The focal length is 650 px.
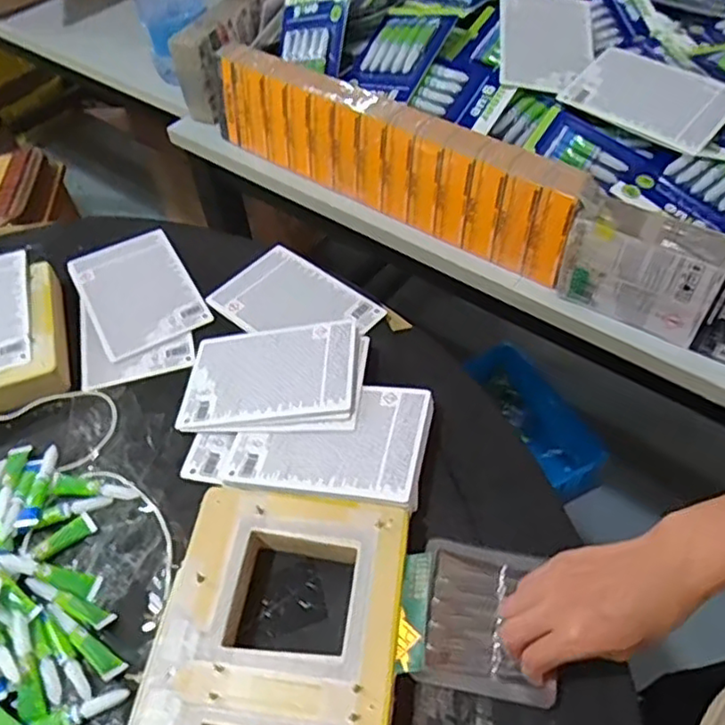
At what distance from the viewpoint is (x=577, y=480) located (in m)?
1.32

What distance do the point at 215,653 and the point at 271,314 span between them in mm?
359

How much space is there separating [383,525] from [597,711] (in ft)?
0.64

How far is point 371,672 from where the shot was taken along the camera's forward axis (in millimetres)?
443

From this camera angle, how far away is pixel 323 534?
0.51 meters

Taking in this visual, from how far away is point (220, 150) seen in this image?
90.7 cm

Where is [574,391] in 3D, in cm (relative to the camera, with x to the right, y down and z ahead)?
(49.3, 6.7, 150.2)

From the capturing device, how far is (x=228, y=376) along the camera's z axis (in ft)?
2.09

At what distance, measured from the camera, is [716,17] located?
2.684 ft

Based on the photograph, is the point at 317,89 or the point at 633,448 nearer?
the point at 317,89

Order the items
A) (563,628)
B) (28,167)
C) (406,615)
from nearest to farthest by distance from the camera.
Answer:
(563,628), (406,615), (28,167)

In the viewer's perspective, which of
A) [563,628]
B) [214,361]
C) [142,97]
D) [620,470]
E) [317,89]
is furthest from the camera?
[620,470]

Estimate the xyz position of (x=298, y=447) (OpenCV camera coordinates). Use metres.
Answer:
(-0.056, 0.075, 0.569)

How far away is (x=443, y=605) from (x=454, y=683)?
5.3cm

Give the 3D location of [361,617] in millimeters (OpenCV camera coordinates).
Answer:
(-1, 183, 465)

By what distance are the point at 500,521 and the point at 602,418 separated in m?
1.05

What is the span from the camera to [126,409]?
2.073 ft

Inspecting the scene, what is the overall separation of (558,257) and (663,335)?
131 mm

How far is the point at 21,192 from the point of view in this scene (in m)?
1.11

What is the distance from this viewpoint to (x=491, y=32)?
0.80 m

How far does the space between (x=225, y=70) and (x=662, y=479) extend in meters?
1.31

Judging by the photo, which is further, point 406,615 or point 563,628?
point 406,615

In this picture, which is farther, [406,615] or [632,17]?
[632,17]
